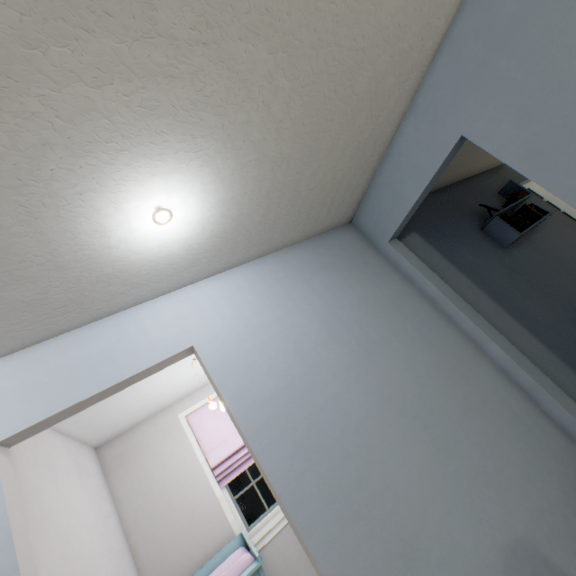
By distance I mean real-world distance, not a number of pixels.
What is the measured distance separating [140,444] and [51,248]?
285 cm

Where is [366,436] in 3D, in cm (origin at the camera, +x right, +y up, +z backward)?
(43, -82, -158)

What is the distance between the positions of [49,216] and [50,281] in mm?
353

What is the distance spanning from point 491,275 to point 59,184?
10.3 ft

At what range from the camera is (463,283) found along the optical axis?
250 centimetres

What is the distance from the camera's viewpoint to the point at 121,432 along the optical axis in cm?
321

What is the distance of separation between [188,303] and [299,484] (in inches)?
46.3

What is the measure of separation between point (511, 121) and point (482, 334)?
1343 mm

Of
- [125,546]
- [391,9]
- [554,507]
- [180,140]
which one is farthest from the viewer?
[125,546]

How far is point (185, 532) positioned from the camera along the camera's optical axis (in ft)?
9.37

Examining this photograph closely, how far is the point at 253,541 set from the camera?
2895 mm

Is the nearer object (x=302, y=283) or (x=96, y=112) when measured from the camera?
(x=96, y=112)

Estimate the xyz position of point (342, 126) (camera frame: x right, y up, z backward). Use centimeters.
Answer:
(31, 92, -164)

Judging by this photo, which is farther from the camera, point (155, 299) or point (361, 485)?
point (155, 299)

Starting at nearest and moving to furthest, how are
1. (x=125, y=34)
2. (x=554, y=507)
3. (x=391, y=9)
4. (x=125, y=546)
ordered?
(x=125, y=34)
(x=391, y=9)
(x=554, y=507)
(x=125, y=546)

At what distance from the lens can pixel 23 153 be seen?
891mm

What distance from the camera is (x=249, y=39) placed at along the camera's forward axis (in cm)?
103

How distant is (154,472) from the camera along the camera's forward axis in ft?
10.1

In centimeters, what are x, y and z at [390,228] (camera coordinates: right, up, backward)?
(83, 49, -234)

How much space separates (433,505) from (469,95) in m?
2.19

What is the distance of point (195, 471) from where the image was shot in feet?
10.4

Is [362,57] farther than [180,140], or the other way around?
[362,57]

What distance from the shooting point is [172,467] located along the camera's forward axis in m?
3.13
